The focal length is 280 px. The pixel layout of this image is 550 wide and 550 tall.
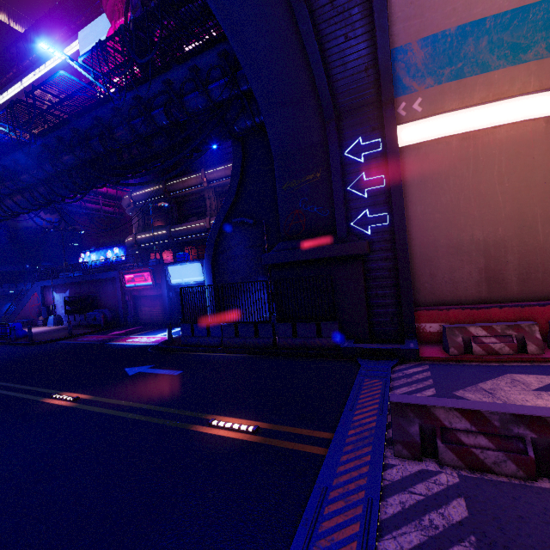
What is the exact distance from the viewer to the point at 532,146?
9.55 meters

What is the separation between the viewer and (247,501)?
394 cm

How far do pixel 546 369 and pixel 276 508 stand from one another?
26.6 feet

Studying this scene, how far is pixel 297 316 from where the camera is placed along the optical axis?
38.7ft

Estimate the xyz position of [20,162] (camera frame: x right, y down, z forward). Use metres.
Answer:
(-17.24, -7.59, 18.61)

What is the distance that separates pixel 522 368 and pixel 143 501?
9467mm

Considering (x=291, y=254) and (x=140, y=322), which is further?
(x=140, y=322)

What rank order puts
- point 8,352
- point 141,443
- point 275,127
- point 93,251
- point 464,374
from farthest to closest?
point 93,251 > point 8,352 > point 275,127 > point 464,374 > point 141,443

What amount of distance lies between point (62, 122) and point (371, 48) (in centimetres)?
1604

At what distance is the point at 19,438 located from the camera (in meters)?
6.33

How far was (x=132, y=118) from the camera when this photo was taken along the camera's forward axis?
14.9m

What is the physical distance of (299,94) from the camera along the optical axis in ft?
35.6

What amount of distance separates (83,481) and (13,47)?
73791 millimetres

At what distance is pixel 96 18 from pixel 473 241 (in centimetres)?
6117

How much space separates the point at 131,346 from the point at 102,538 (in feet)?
42.3

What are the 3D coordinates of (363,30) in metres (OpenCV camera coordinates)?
(2.79, -7.74, 8.71)

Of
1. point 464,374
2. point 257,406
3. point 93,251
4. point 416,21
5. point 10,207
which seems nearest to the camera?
point 257,406

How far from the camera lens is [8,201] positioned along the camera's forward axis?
22.2 m

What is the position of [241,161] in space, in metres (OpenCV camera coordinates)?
(-1.99, -6.64, 16.16)

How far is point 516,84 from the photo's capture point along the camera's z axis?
9.24 meters

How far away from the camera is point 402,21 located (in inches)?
337

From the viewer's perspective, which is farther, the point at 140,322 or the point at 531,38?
the point at 140,322

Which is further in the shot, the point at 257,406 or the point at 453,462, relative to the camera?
the point at 257,406
